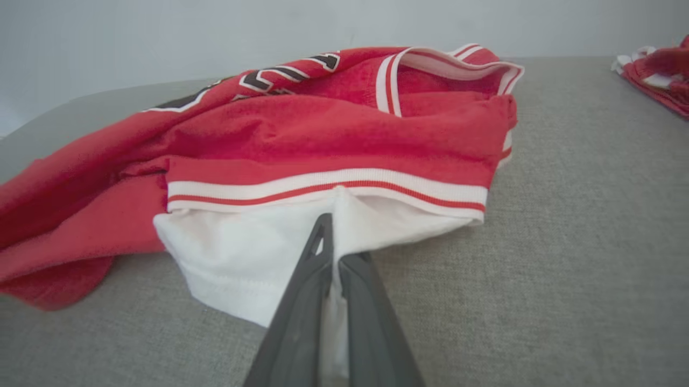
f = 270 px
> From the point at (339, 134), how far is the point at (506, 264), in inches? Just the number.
4.0
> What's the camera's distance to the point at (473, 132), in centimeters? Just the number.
13.0
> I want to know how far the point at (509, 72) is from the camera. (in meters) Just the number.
0.189
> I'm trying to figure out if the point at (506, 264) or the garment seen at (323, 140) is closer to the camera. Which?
point at (506, 264)
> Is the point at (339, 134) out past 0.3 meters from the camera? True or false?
false
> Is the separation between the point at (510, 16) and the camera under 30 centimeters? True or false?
false
